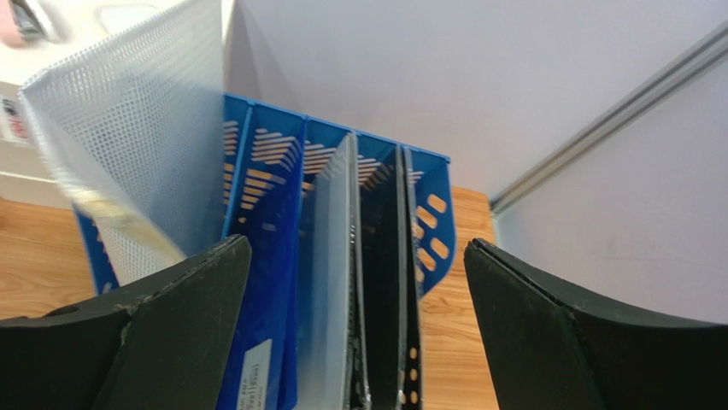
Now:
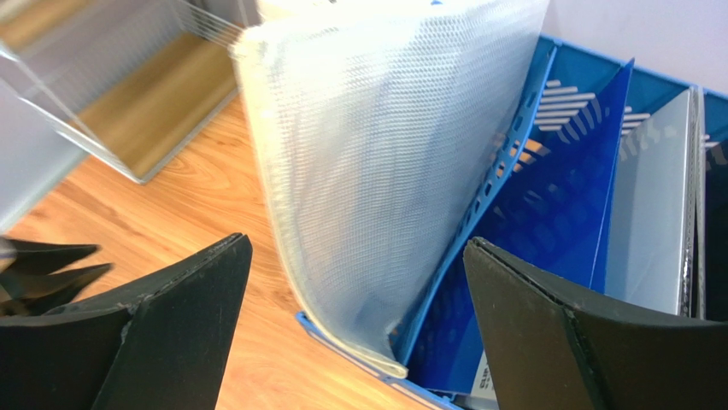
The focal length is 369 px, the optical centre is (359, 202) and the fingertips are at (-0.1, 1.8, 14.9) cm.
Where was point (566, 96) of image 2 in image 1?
[275, 139]
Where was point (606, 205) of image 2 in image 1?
[299, 246]
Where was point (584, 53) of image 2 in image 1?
[276, 110]
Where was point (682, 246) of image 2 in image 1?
[347, 274]
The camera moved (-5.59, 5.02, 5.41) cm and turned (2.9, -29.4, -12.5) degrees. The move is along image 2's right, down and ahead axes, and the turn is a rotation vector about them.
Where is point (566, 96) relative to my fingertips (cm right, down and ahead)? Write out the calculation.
In image 1: (275, 139)
Lens distortion: small
Corrected for the turn = (275, 139) rotated by (-2.9, 29.4, 12.5) degrees = (481, 161)
Parallax in x = 481 - 566 = -85 px
Pixels from centre = 481 - 359 = 122 px
Depth = (focal length * move right - pixels from centre * move ahead) / parallax = (369 * (-5.59) - 122 * 5.41) / (-85) = (-2062.71 - 660.02) / (-85) = -2722.73 / (-85) = 32.0 cm
Right of the camera: about 18.2 cm
Down from the camera: about -9.3 cm
From the fingertips = (right, down, depth) - fingertips = (18.2, -9.3, 32.0) - (-0.1, 1.8, 14.9) = (18.3, -11.1, 17.1) cm
Is that point where the fingertips would close? no
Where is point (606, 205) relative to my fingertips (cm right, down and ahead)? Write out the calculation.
In image 1: (299, 246)
Lens distortion: small
Corrected for the turn = (299, 246) rotated by (-2.9, 29.4, 12.5) degrees = (482, 275)
Parallax in x = 482 - 606 = -124 px
Pixels from centre = 482 - 359 = 123 px
Depth = (focal length * move right - pixels from centre * move ahead) / parallax = (369 * (-5.59) - 123 * 5.41) / (-124) = (-2062.71 - 665.43) / (-124) = -2728.14 / (-124) = 22.0 cm
Right of the camera = (x - centre x) * depth / focal length = (606 - 359) * 22.0 / 369 = 14.7 cm
Down from the camera = (y - centre y) * depth / focal length = (205 - 202) * 22.0 / 369 = 0.2 cm
From the fingertips = (right, down, depth) - fingertips = (14.7, 0.2, 22.0) - (-0.1, 1.8, 14.9) = (14.8, -1.6, 7.1) cm
Is that point where the fingertips would close? no
